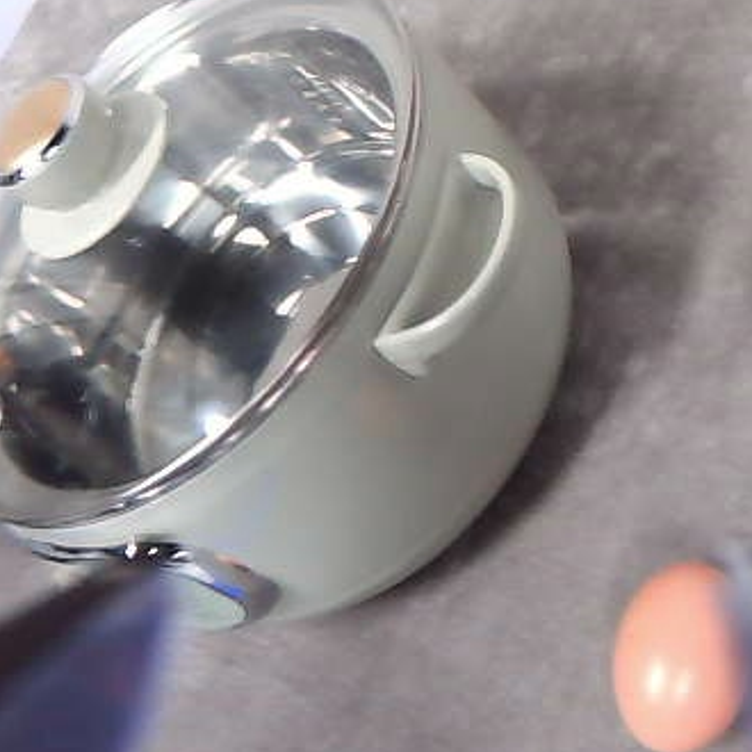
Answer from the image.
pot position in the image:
<456, 365>
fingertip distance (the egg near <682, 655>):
8.0 inches
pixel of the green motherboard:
Green motherboard not found
